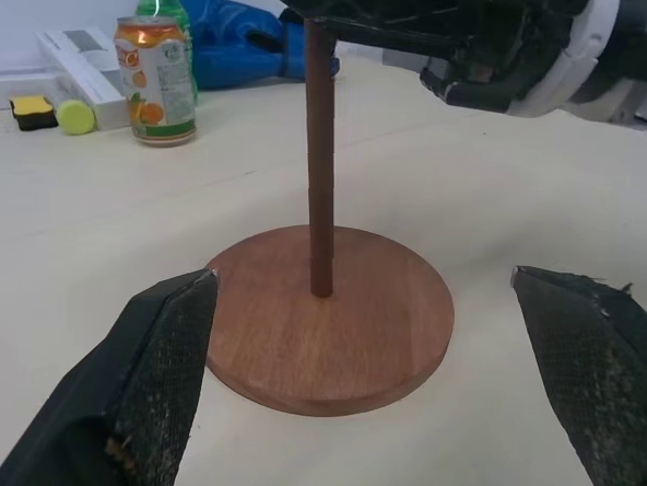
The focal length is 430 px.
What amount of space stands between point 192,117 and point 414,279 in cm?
30.8

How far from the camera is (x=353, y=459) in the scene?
0.538 feet

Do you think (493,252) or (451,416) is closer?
(451,416)

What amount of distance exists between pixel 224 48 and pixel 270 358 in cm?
55.3

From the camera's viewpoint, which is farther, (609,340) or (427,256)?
(427,256)

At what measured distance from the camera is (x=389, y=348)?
0.651ft

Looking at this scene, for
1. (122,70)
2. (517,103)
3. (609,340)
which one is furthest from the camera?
(122,70)

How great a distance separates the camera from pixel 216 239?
0.953 feet

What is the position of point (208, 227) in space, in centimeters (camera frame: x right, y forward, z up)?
(-7.9, 30.3, 1.1)

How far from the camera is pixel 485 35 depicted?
0.475 ft

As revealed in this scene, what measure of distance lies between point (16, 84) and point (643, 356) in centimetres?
64.1

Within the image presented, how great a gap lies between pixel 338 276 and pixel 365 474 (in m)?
0.11

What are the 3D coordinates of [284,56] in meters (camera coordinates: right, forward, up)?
(-0.059, 0.671, 0.288)

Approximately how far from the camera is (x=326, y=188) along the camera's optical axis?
0.19 metres

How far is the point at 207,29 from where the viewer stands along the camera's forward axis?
599 mm

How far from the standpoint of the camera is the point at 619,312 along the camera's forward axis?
0.225ft

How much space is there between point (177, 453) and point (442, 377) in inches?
5.93

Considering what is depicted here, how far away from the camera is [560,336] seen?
82 millimetres

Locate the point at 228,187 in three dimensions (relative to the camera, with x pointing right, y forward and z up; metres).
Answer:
(-0.078, 0.362, 0.046)

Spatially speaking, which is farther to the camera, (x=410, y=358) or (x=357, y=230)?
(x=357, y=230)

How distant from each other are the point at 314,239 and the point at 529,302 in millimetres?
126

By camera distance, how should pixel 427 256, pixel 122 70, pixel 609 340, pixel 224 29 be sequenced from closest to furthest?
pixel 609 340 < pixel 427 256 < pixel 122 70 < pixel 224 29

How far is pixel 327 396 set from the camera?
0.573 ft
